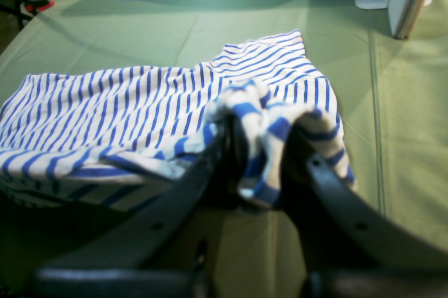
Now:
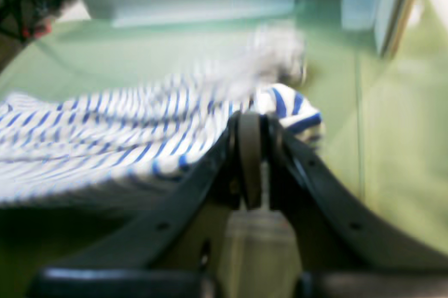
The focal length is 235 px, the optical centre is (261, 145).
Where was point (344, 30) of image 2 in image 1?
[357, 8]
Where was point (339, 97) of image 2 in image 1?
[356, 74]
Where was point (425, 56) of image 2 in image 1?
[437, 37]
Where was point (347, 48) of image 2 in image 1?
[361, 28]
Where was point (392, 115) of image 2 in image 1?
[406, 92]
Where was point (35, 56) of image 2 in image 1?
[41, 31]
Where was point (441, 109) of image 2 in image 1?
out of view
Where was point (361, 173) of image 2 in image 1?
[379, 144]
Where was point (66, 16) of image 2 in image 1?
out of view
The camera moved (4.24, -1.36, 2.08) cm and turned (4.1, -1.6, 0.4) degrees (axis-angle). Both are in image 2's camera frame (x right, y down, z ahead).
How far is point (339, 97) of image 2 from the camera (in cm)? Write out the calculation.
In image 1: (356, 74)
Lens distortion: small
Without the rotation = (356, 74) rotated by (-4.1, 1.6, -0.4) degrees = (361, 91)
Disparity in x = 361 − 339 = 22 px
Pixels from centre = 361 − 261 = 100 px
Depth = (focal length × move right − pixels from centre × move ahead) / disparity = (235 × 4.24 − 100 × 2.08) / 22 = (996.4 − 208) / 22 = 788.4 / 22 = 35.8 cm
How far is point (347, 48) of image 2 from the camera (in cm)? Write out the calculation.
In image 1: (361, 28)
Lens distortion: small
Without the rotation = (361, 28) rotated by (-4.1, 1.6, -0.4) degrees = (365, 46)
Disparity in x = 365 − 347 = 18 px
Pixels from centre = 365 − 261 = 104 px
Depth = (focal length × move right − pixels from centre × move ahead) / disparity = (235 × 4.24 − 104 × 2.08) / 18 = (996.4 − 216.32) / 18 = 780.08 / 18 = 43.3 cm
